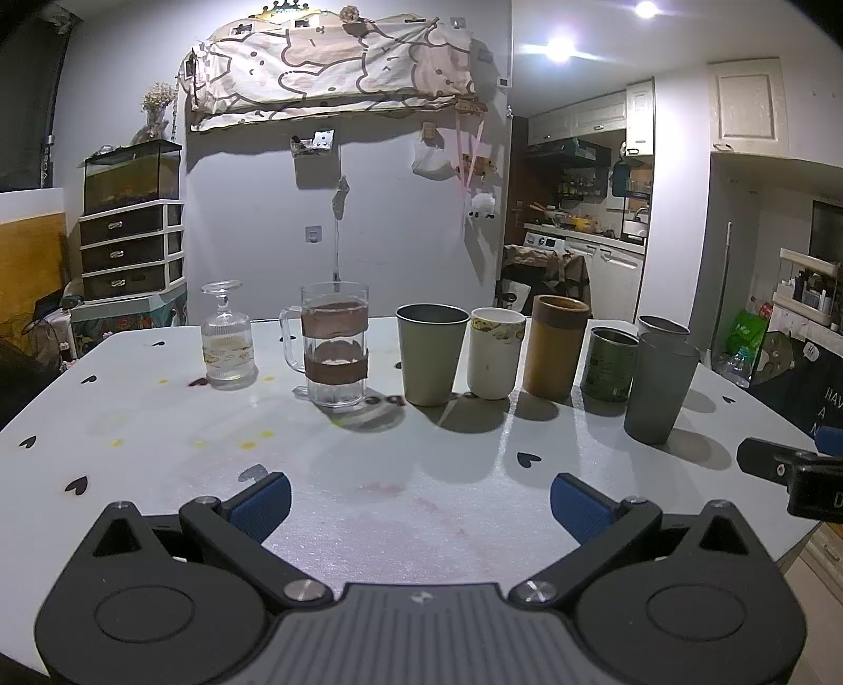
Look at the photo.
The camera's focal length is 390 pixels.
> Would you be wrong to say the fish tank is in neither the centre nor the left of the picture?
A) yes B) no
A
> Suppose this photo were printed on window glass so it reads correctly from indoors. Seen from indoors, is the brown cup near [556, 345] to the right or left of the fish tank?
A) left B) right
B
> A rope from the camera is just long enough to reach the fish tank. Would it reach the brown cup near [556, 345] too?
A) yes B) no
A
